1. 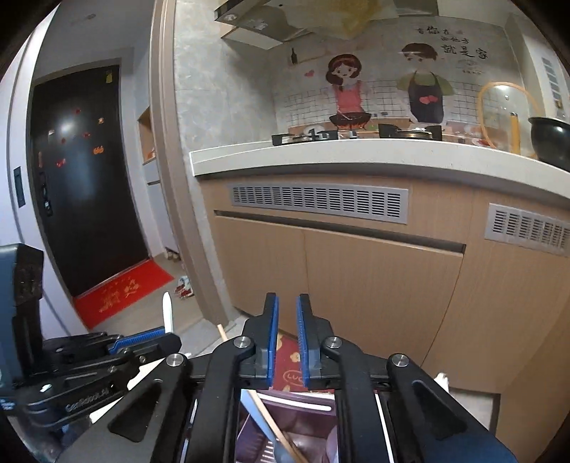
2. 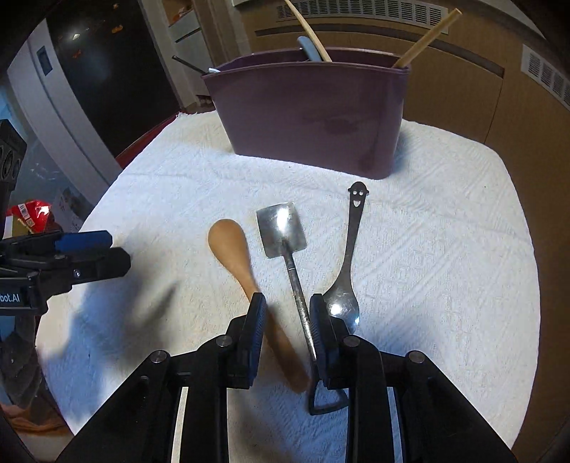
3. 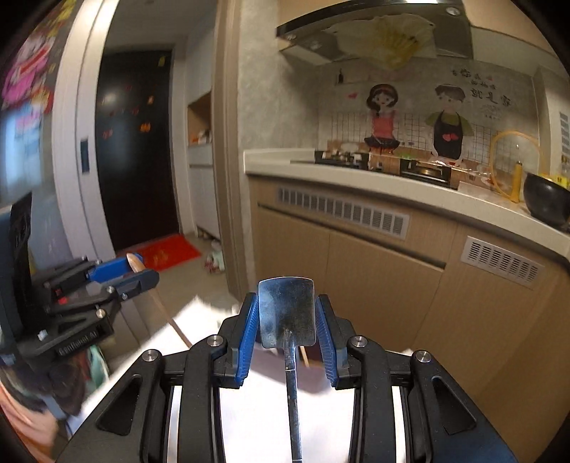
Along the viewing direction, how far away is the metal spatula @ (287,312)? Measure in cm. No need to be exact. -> 12 centimeters.
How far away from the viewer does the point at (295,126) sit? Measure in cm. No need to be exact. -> 121 centimeters.
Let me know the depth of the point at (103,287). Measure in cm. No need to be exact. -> 11 centimeters.
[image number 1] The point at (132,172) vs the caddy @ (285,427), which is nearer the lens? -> The caddy @ (285,427).
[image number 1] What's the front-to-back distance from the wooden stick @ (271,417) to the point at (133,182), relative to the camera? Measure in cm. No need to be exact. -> 153 centimeters.
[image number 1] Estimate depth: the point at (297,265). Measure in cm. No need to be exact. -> 72 centimeters.
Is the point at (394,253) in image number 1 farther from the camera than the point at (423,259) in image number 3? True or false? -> False.
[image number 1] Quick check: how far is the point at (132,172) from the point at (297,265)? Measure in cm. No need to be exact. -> 194 centimeters.
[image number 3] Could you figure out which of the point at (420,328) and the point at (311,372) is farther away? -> The point at (420,328).
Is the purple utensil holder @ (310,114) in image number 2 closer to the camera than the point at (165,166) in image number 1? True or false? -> True.
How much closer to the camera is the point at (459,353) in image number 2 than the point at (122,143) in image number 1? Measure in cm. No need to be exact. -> 145 centimeters.
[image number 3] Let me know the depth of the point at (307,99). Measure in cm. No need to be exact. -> 120 centimeters.
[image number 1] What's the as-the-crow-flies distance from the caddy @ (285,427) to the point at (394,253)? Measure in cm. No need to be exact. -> 45 centimeters.
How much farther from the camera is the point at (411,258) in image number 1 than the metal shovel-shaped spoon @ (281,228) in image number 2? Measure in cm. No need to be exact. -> 30 centimeters.
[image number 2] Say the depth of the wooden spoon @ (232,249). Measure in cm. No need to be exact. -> 16 centimeters.
